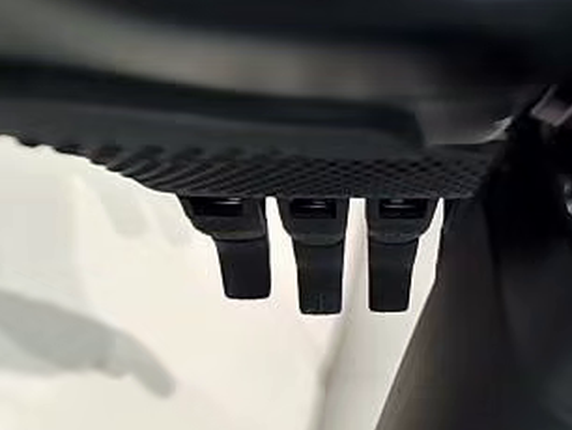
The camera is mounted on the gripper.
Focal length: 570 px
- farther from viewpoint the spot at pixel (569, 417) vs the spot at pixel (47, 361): The spot at pixel (47, 361)
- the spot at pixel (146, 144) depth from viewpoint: 0.071 m
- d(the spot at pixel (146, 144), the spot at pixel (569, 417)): 0.057 m
